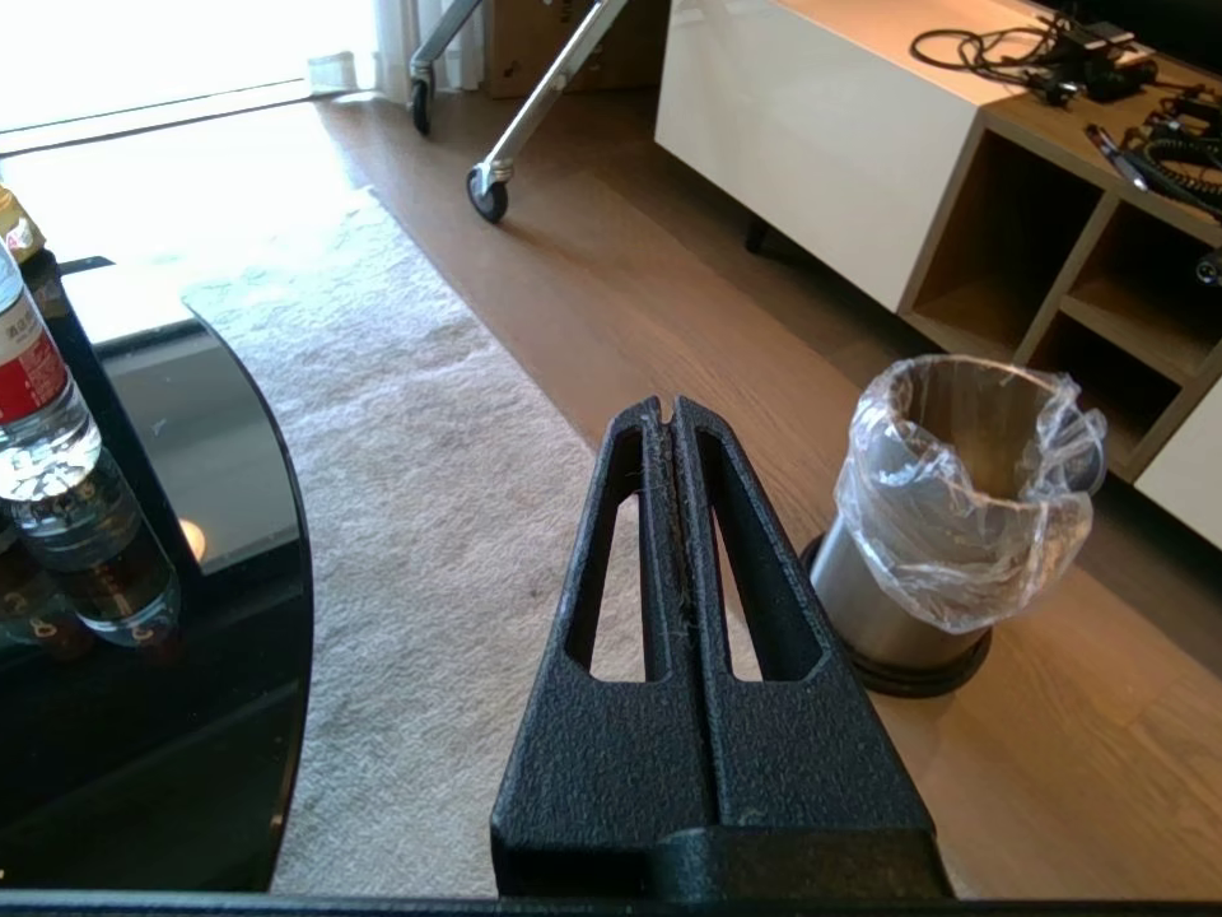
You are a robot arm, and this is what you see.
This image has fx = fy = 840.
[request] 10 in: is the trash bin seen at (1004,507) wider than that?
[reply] no
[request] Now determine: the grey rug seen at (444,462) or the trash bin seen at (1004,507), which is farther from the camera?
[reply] That's the grey rug.
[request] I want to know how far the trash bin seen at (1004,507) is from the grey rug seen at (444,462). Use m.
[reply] Roughly 0.678 m.
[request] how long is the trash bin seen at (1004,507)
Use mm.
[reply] About 363 mm.
